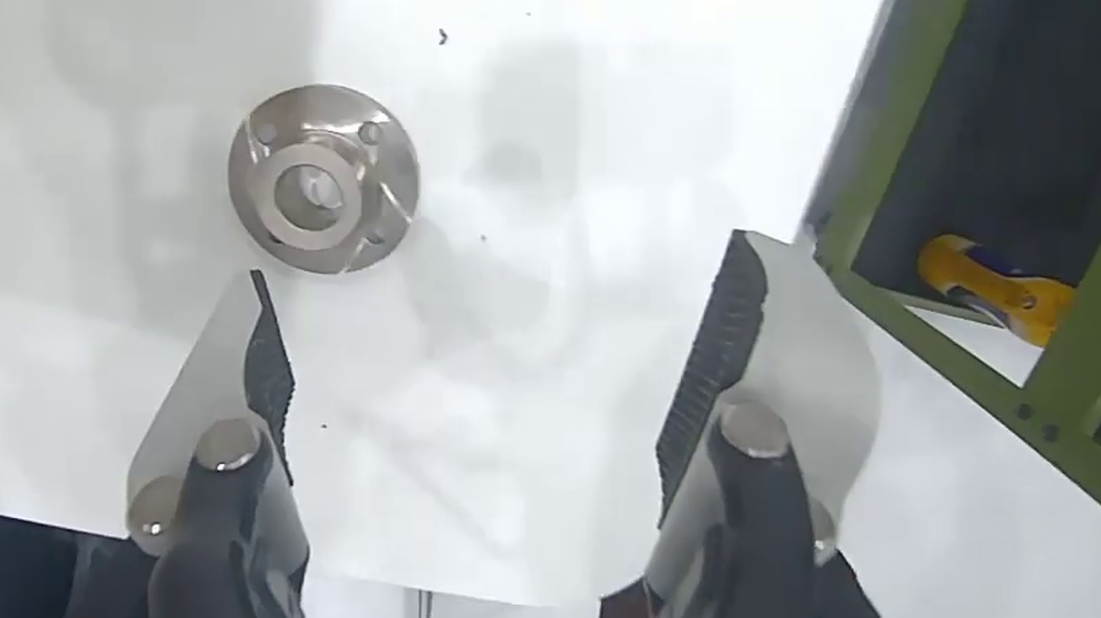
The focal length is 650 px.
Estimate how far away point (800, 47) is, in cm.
17.9
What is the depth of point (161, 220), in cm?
20.0
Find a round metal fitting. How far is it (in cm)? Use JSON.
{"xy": [319, 170], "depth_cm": 17.4}
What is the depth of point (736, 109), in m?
0.186
